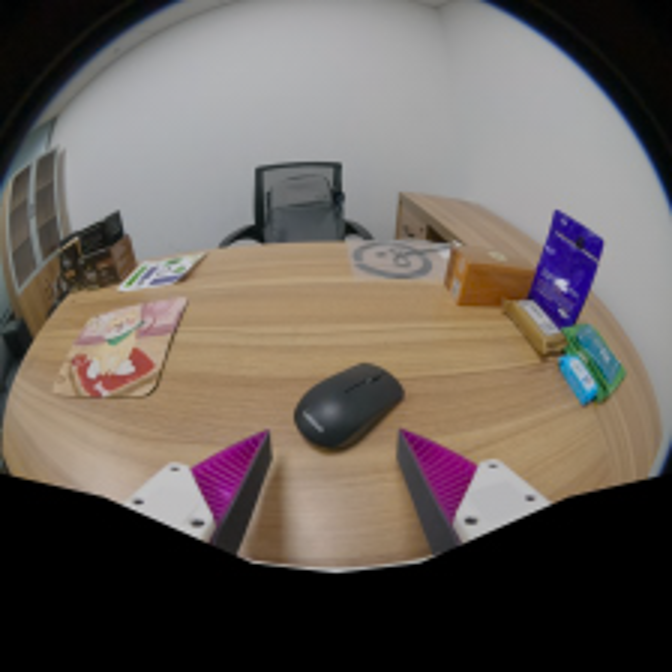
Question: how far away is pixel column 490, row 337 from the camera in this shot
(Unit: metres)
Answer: 0.327 m

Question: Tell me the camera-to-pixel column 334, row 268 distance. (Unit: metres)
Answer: 0.462 m

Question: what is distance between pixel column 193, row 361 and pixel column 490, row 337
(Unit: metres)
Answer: 0.395 m

